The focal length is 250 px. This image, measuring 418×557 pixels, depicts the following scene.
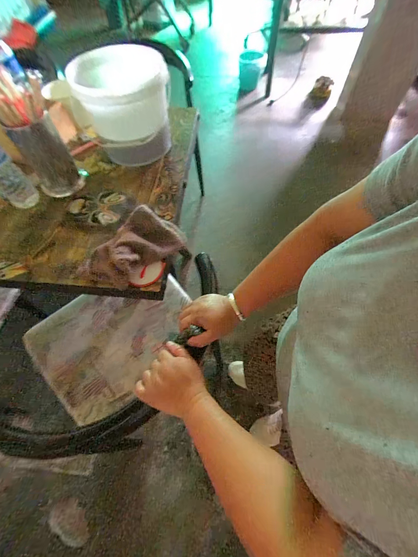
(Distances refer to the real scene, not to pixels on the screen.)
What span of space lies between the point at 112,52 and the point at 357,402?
860 mm

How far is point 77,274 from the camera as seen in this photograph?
530mm

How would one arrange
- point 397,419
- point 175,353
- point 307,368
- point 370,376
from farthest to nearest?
point 175,353, point 307,368, point 370,376, point 397,419

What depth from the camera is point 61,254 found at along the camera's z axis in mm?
581

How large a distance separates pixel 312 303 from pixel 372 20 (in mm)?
2789

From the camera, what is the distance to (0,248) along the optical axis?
1.985ft

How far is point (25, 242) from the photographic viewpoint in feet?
2.021

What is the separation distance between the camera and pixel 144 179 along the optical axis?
68.4 cm

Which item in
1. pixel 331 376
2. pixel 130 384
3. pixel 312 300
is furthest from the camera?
pixel 130 384

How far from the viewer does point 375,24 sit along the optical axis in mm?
1889

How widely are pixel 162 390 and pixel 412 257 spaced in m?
0.334

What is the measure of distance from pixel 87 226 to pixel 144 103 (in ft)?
1.063

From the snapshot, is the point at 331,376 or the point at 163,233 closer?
the point at 331,376

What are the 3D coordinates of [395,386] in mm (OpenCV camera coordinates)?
(116, 67, 155)

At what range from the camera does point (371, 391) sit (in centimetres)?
16.3

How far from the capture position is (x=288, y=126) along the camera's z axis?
1948 mm

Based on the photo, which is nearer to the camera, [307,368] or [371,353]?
[371,353]

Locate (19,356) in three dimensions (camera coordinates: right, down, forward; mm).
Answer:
(-680, 280, 902)

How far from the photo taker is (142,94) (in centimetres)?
57.6

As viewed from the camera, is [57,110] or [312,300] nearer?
[312,300]

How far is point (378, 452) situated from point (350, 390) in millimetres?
36

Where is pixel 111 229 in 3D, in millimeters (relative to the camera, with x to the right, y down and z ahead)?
(-235, -119, 605)
